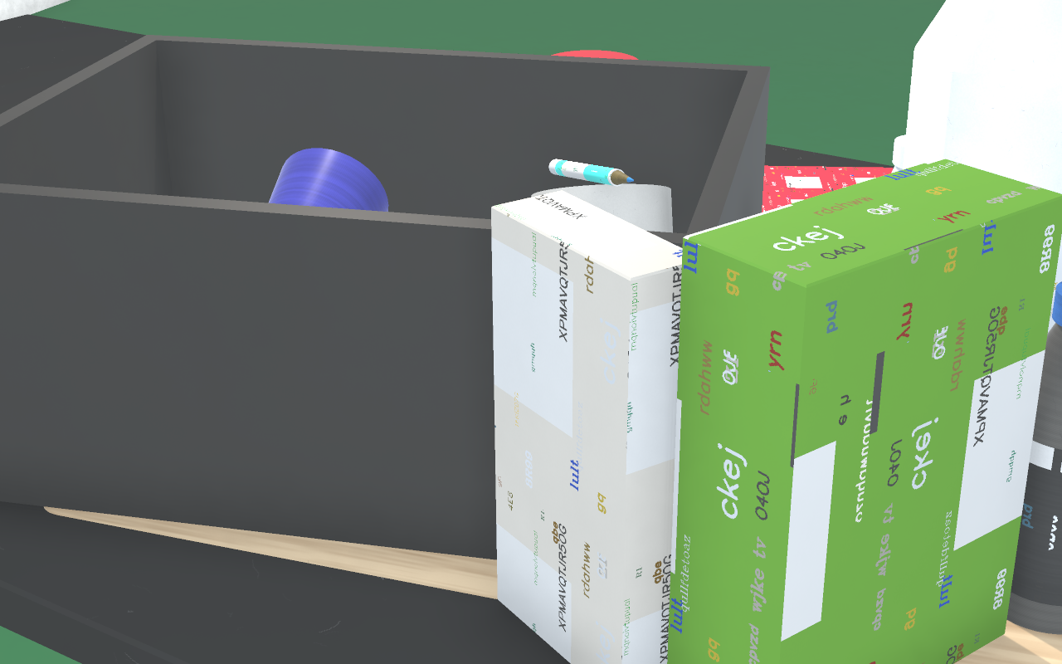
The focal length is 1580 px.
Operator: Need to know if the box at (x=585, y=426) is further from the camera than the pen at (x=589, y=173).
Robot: No.
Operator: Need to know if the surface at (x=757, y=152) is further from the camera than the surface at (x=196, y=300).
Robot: Yes.
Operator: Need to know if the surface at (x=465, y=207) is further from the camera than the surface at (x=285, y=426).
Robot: Yes.
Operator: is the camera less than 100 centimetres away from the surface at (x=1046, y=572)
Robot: Yes.
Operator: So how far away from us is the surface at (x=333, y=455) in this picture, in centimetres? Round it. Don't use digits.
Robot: Seventy-six centimetres.
